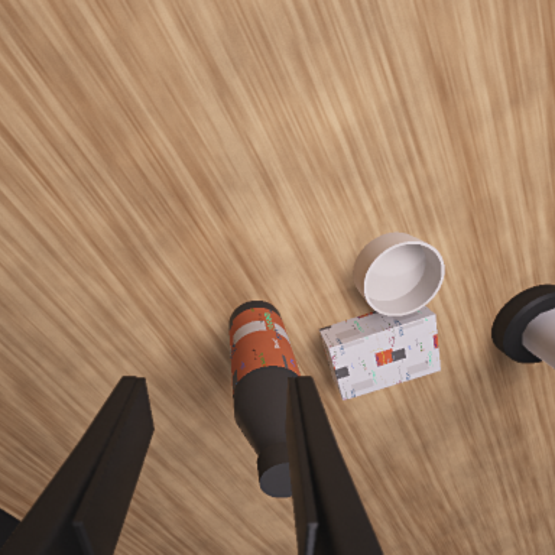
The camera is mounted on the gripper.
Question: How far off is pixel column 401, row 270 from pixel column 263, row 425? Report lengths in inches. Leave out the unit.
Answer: 8.1

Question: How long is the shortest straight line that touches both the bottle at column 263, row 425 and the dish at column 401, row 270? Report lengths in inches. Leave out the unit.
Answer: 3.1

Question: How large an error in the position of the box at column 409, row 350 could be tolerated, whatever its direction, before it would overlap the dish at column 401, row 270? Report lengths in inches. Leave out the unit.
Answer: 0.2

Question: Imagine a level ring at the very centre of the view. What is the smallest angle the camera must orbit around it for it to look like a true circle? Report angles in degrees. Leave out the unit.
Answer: 26

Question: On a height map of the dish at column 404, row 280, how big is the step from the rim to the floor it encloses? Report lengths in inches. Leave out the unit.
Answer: 1.0

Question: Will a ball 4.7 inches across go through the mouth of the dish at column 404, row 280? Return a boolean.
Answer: False

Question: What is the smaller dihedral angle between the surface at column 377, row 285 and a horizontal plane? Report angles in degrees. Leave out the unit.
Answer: 0

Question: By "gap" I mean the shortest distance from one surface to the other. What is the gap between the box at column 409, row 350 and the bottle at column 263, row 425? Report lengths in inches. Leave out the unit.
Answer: 1.6

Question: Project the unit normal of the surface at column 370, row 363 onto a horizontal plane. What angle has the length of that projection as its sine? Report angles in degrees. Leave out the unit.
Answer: 0

